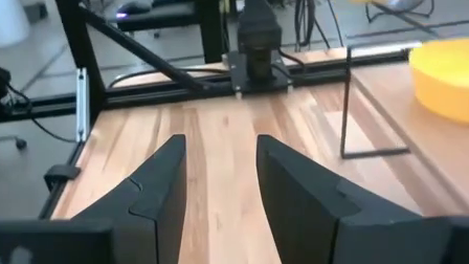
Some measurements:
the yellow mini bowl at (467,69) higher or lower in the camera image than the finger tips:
higher
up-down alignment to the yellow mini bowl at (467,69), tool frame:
down by 4.2 centimeters
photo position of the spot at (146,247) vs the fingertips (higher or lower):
lower
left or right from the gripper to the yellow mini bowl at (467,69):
right
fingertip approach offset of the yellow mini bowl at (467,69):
21.6 centimeters
